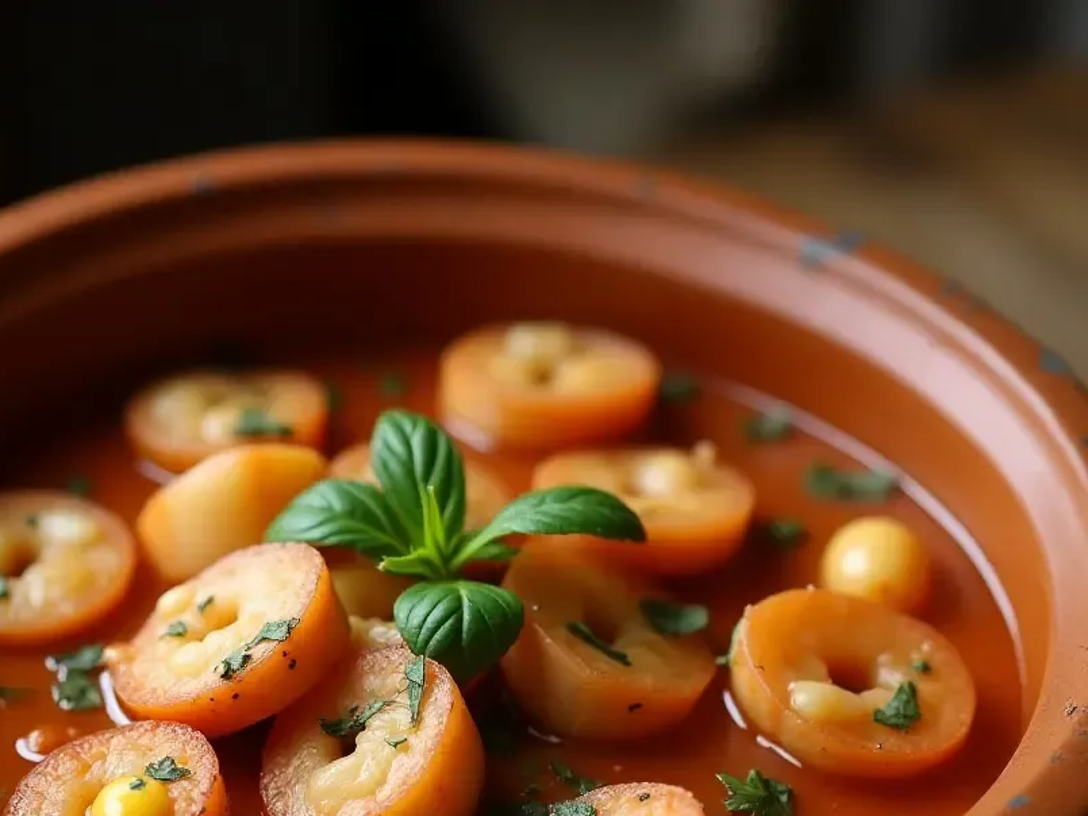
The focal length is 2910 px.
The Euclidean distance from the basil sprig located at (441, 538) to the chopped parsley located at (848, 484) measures 9.9 cm.
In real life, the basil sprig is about 5.9 cm long.
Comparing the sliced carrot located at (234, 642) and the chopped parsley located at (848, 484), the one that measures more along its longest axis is the sliced carrot.
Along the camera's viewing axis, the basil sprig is 49.5 cm out.
